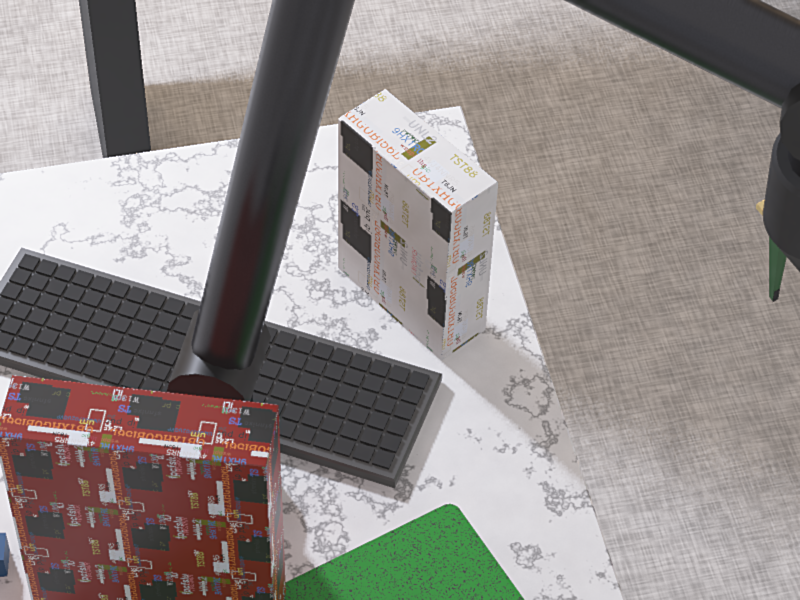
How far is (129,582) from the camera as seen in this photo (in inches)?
67.87

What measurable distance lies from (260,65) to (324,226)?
661 mm

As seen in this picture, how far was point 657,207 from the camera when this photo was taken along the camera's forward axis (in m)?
3.15

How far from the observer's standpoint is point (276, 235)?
1553 millimetres

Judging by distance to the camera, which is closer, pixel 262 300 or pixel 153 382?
pixel 262 300

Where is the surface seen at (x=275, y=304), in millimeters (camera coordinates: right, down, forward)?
(-120, 4, 2020)

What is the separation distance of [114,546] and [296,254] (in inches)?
18.34

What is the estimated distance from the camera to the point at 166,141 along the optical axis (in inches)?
126.51

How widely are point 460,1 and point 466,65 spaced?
0.482 ft

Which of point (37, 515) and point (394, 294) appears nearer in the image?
point (37, 515)

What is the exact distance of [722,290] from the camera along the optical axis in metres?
3.05

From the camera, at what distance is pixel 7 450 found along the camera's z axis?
159.2 centimetres

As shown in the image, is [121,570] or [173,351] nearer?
[121,570]

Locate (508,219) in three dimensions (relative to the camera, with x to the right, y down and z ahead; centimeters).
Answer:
(16.2, -12.0, 312.9)

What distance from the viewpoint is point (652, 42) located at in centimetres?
128.4

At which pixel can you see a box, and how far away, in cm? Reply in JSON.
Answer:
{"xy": [415, 223], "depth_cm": 187.5}

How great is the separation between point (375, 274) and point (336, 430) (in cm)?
16.9

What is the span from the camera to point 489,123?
3251 millimetres
